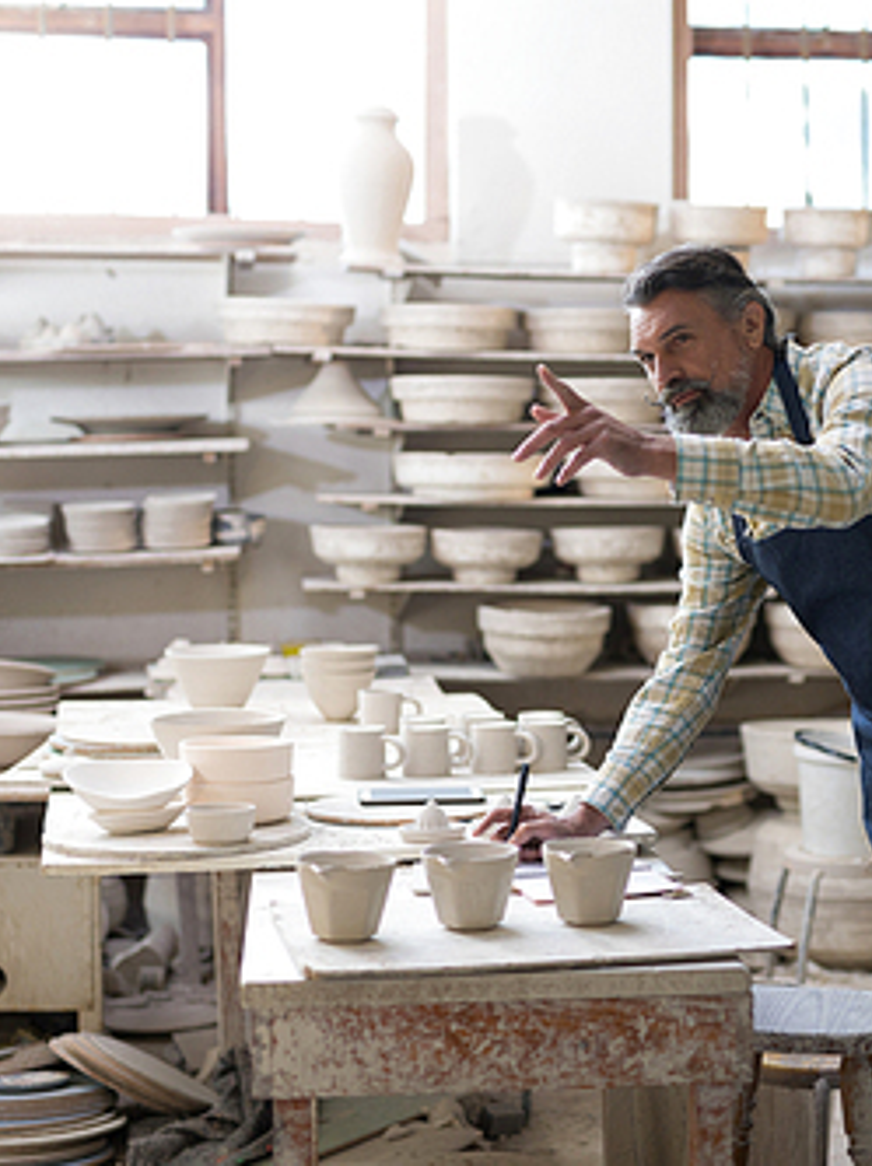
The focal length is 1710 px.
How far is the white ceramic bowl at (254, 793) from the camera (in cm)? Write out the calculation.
Edges: (187, 800), (293, 798)
True span ≈ 17.5 cm
Span in pixels = sqrt((293 - 187)^2 + (800 - 798)^2) = 106 px
Distance from the camera = focal length * true span / span in pixels = 1710 * 17.5 / 106 = 282.3 cm
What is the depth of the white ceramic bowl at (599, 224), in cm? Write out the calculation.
Edges: (554, 218), (657, 224)
True span ≈ 33.8 cm
Span in pixels = sqrt((657 - 554)^2 + (224 - 218)^2) = 103 px
Distance from the camera = focal length * true span / span in pixels = 1710 * 33.8 / 103 = 561.1 cm
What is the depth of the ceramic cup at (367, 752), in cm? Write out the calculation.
Edges: (337, 752), (405, 752)
True span ≈ 12.8 cm
Span in pixels = 405 - 337 = 68 px
Distance from the camera = focal length * true span / span in pixels = 1710 * 12.8 / 68 = 321.9 cm
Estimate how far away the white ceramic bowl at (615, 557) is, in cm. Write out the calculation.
Edges: (553, 550), (662, 550)
True span ≈ 36.4 cm
Span in pixels = 662 - 553 = 109 px
Distance from the camera = focal length * true span / span in pixels = 1710 * 36.4 / 109 = 571.0 cm
